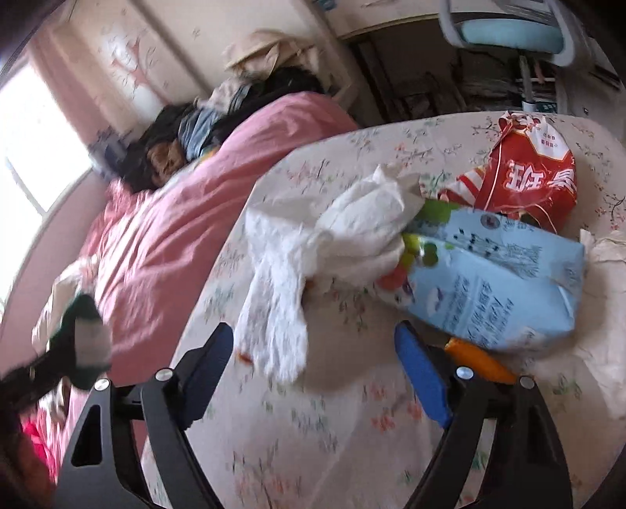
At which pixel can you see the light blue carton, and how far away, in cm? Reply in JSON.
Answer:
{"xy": [501, 282], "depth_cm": 7.6}

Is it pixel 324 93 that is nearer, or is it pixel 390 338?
pixel 390 338

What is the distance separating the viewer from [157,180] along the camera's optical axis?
0.854m

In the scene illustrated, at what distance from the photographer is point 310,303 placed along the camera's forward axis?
0.546 feet

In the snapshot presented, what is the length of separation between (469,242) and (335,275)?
0.066 m

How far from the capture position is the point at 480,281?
3.30 inches

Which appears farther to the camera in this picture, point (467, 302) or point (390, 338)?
point (390, 338)

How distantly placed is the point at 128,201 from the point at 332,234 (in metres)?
1.123

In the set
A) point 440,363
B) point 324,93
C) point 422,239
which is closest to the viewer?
point 440,363

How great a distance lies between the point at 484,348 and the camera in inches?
3.31

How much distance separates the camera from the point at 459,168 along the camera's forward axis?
0.173 meters

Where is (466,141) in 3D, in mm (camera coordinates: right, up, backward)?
(155, 123, -185)

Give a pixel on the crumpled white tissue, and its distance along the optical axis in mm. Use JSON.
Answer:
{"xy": [313, 251], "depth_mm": 115}

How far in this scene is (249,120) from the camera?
48.5 cm

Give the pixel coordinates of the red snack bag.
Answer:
(524, 176)

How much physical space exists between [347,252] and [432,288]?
0.045 meters

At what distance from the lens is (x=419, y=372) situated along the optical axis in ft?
0.264

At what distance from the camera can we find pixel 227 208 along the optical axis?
0.993ft

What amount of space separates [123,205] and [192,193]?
0.849 m

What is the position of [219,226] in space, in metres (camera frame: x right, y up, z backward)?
(-0.120, 0.046, -0.289)
